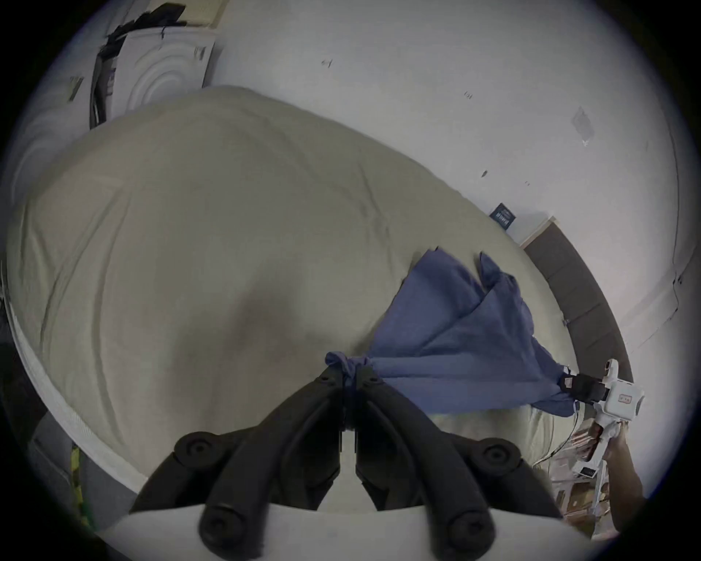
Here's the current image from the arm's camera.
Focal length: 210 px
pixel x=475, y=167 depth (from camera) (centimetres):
87.0
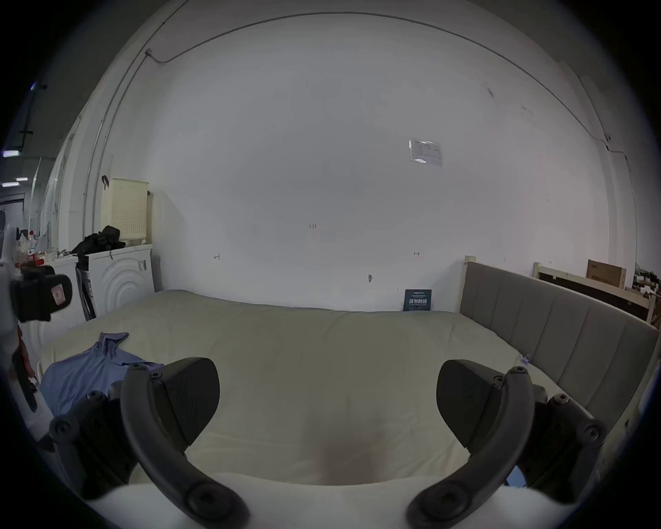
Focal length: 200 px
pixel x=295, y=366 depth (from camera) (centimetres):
56.6
